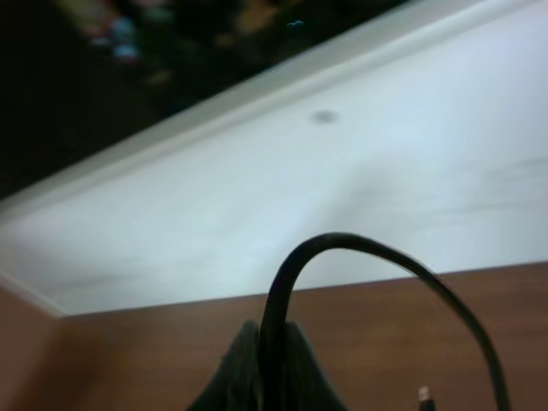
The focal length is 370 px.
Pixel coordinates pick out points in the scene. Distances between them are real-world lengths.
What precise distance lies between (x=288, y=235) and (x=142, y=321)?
59.6 centimetres

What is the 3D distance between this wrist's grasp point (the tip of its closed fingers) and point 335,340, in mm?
580

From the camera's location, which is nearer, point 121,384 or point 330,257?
point 330,257

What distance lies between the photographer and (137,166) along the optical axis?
0.608 meters

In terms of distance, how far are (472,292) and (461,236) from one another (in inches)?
3.82

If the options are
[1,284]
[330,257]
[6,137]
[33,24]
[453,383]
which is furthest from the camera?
[1,284]

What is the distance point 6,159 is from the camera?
80.1 cm

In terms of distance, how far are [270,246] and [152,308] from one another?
20.78 inches

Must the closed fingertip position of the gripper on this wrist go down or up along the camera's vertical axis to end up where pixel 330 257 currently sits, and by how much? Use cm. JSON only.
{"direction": "down", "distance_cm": 5.5}

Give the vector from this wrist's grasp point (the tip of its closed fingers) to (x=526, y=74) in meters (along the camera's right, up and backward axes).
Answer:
(0.239, 0.158, -0.252)

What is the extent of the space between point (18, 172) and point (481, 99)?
2.943ft

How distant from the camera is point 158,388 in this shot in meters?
0.793

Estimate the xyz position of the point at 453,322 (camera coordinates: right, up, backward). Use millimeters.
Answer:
(263, -171, -538)

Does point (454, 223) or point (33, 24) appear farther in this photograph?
point (33, 24)

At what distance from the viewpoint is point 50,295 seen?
3.814 ft

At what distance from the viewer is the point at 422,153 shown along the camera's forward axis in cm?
44.0

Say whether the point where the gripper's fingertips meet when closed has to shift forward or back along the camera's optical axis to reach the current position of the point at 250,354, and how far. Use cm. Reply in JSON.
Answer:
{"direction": "back", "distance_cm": 2.1}

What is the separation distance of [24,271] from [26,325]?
0.163m

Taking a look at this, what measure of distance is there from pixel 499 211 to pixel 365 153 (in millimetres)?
189

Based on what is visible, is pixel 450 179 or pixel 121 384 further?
pixel 121 384

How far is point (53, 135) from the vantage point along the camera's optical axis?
78.2 cm

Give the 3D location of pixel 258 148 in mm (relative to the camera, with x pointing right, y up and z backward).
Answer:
(-21, 77, -506)

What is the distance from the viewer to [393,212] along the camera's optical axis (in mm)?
524

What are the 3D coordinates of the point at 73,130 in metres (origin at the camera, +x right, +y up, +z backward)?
(-0.425, 0.159, -0.783)

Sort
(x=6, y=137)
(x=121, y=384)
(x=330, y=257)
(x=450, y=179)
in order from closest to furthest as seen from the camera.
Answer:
1. (x=450, y=179)
2. (x=330, y=257)
3. (x=6, y=137)
4. (x=121, y=384)

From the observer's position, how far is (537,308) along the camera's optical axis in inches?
19.22

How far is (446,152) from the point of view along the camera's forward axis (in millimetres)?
430
